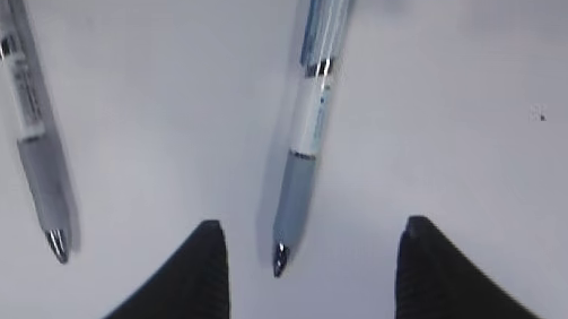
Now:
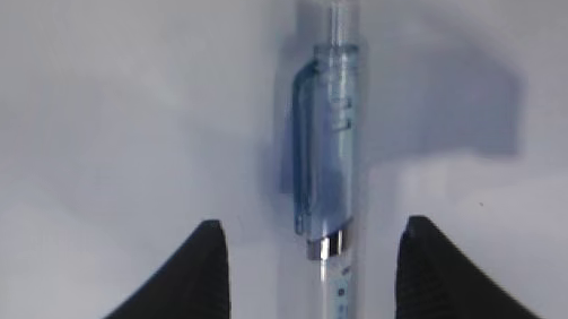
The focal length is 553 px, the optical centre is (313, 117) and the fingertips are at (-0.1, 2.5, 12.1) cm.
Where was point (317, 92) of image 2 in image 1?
out of view
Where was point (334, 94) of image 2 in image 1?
out of view
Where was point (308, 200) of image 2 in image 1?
[312, 43]
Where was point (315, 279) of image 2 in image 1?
[307, 89]
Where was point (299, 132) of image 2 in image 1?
out of view
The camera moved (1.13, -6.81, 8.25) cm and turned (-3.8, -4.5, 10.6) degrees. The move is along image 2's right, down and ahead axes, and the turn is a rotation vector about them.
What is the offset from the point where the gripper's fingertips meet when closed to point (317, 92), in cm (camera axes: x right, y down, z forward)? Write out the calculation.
Same point in image 1: out of view, so can't triangulate
Depth ~ 13.1 cm
Right of the camera = (x - centre x) * depth / focal length = (317 - 313) * 13.1 / 553 = 0.1 cm
Down from the camera = (y - centre y) * depth / focal length = (92 - 117) * 13.1 / 553 = -0.6 cm
Offset = (right, down, depth) - fingertips = (0.1, -0.6, 13.1) - (-0.1, 2.5, 12.1) = (0.2, -3.1, 1.0) cm
If I closed now, would that point be between the fingertips? no
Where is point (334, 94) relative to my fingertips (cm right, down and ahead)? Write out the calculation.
Same point in image 1: out of view, so can't triangulate
Depth ~ 13.0 cm
Right of the camera = (x - centre x) * depth / focal length = (334 - 313) * 13.0 / 553 = 0.5 cm
Down from the camera = (y - centre y) * depth / focal length = (94 - 117) * 13.0 / 553 = -0.5 cm
Offset = (right, down, depth) - fingertips = (0.5, -0.5, 13.0) - (-0.1, 2.5, 12.1) = (0.6, -3.0, 0.9) cm
If I closed now, would that point be between the fingertips? no
